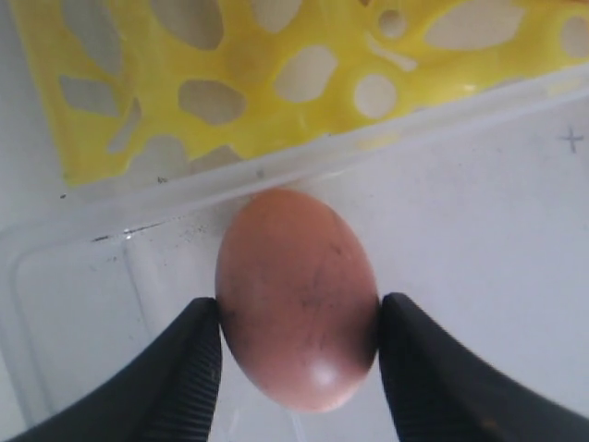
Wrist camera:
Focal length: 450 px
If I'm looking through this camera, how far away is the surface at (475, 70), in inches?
4.8 in.
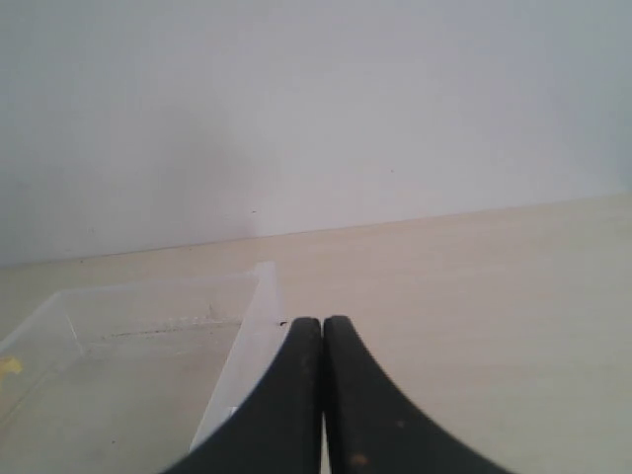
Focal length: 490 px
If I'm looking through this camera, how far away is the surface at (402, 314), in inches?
19.7 in.
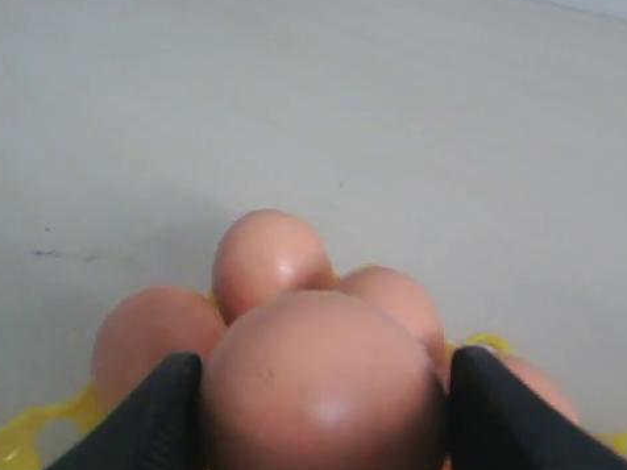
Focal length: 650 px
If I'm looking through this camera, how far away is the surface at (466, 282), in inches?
11.0 in.
